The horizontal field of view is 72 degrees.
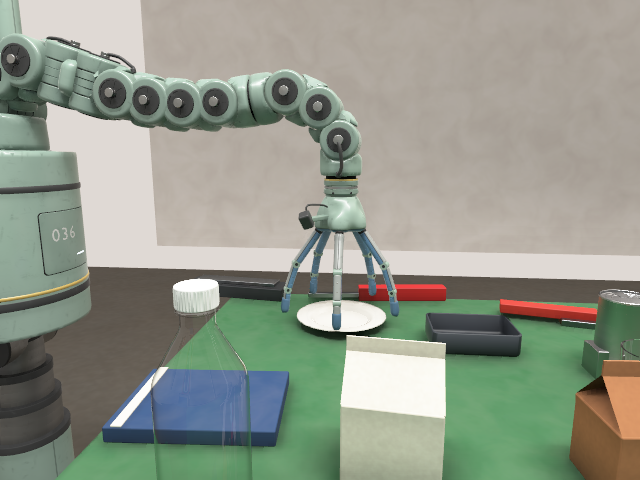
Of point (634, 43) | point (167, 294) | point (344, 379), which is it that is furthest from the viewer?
point (634, 43)

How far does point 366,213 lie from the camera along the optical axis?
5.147 metres

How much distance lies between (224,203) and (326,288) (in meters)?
2.188

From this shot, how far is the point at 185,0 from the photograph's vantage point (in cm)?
492.3

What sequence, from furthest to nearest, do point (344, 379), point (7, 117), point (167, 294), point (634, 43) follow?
point (634, 43)
point (167, 294)
point (7, 117)
point (344, 379)

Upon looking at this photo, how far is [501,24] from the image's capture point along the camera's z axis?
182.69 inches

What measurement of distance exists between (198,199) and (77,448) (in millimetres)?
3929

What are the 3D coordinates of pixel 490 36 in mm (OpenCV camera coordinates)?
(1812, -2163, 4672)

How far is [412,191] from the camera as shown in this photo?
5.047 metres

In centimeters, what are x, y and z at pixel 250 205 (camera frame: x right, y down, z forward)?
(-83.3, -41.4, 527.2)

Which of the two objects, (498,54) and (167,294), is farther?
(498,54)

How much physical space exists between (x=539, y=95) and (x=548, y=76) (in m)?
0.207

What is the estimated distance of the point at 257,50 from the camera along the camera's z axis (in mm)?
4941

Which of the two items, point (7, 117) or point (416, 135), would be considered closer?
point (7, 117)

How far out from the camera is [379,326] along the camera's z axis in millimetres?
771

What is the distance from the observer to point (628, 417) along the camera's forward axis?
359 millimetres

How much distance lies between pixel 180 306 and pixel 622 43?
573.2 centimetres

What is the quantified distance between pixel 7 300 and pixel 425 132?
15.332 ft

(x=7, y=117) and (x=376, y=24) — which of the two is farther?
(x=376, y=24)

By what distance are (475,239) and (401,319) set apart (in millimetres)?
4576

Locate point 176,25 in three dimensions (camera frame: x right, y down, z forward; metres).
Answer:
(-1.626, -2.430, 4.982)

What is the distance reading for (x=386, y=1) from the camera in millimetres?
4714

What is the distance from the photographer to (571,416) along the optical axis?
50.2 cm
